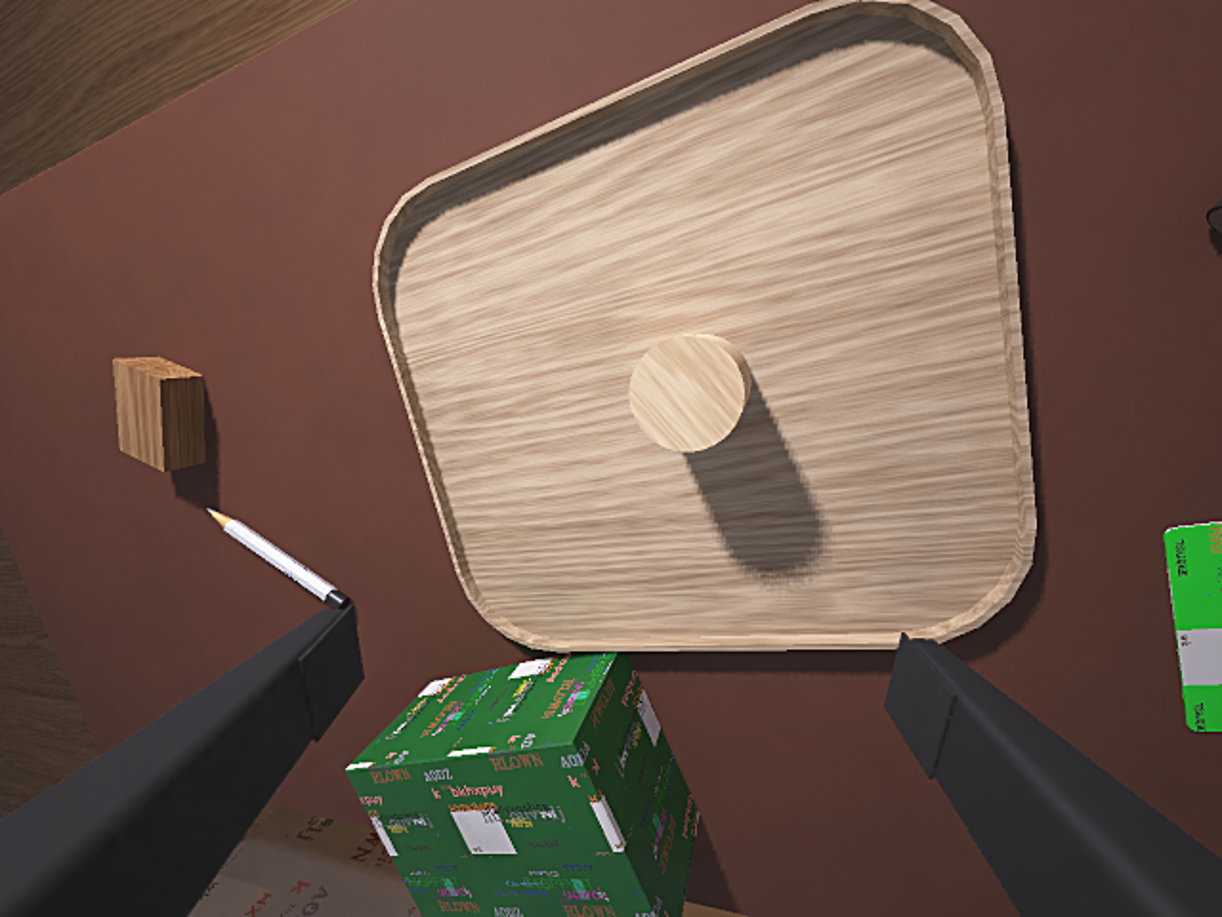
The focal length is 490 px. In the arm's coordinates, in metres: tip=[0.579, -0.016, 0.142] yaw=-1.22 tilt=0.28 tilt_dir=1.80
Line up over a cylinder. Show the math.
Cylinder: at (690, 390)
Where the gripper would land: (712, 468)
Error right in the image: about -0.006 m
Error up in the image: about 0.039 m
Image right, in the arm's axes = (cos(yaw), sin(yaw)) = (cos(-1.22), sin(-1.22)) = (0.344, -0.939)
Image up, in the arm's axes = (-sin(yaw), cos(yaw)) = (0.939, 0.344)
Move = error right * image right + error up * image up = -0.006 * (0.344, -0.939) + 0.039 * (0.939, 0.344) = (0.035, 0.019) m
Target = tip + move = (0.579, -0.016) + (0.035, 0.019) = (0.614, 0.003) m
Length of the move = sqrt(0.035^2 + 0.019^2) = 0.040 m
Lined up before the move (within 0.02 m)? 0.040 >= 0.02, so no
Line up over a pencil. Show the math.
Pencil: at (283, 562)
Where the gripper would land: (712, 468)
Error right in the image: about -0.279 m
Error up in the image: about -0.099 m
Image right, in the arm's axes = (cos(yaw), sin(yaw)) = (cos(-1.22), sin(-1.22)) = (0.344, -0.939)
Image up, in the arm's axes = (-sin(yaw), cos(yaw)) = (0.939, 0.344)
Move = error right * image right + error up * image up = -0.279 * (0.344, -0.939) + (-0.099) * (0.939, 0.344) = (-0.189, 0.228) m
Target = tip + move = (0.579, -0.016) + (-0.189, 0.228) = (0.390, 0.212) m
Length of the move = sqrt((-0.189)^2 + 0.228^2) = 0.296 m
Lined up before the move (within 0.02 m)? 0.296 >= 0.02, so no
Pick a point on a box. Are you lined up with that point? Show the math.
Box: at (533, 793)
Where the gripper would land: (712, 468)
Error right in the image: about -0.058 m
Error up in the image: about -0.139 m
Image right, in the arm's axes = (cos(yaw), sin(yaw)) = (cos(-1.22), sin(-1.22)) = (0.344, -0.939)
Image up, in the arm's axes = (-sin(yaw), cos(yaw)) = (0.939, 0.344)
Move = error right * image right + error up * image up = -0.058 * (0.344, -0.939) + (-0.139) * (0.939, 0.344) = (-0.150, 0.007) m
Target = tip + move = (0.579, -0.016) + (-0.150, 0.007) = (0.429, -0.009) m
Length of the move = sqrt((-0.150)^2 + 0.007^2) = 0.150 m
Lined up (within 0.02 m)? 0.150 >= 0.02, so no
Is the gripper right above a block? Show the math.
Block: at (159, 411)
Where the gripper would land: (712, 468)
Error right in the image: about -0.342 m
Error up in the image: about 0.003 m
Image right, in the arm's axes = (cos(yaw), sin(yaw)) = (cos(-1.22), sin(-1.22)) = (0.344, -0.939)
Image up, in the arm's axes = (-sin(yaw), cos(yaw)) = (0.939, 0.344)
Move = error right * image right + error up * image up = -0.342 * (0.344, -0.939) + 0.003 * (0.939, 0.344) = (-0.115, 0.322) m
Target = tip + move = (0.579, -0.016) + (-0.115, 0.322) = (0.464, 0.306) m
Length of the move = sqrt((-0.115)^2 + 0.322^2) = 0.342 m
Lined up (within 0.02 m)? 0.342 >= 0.02, so no
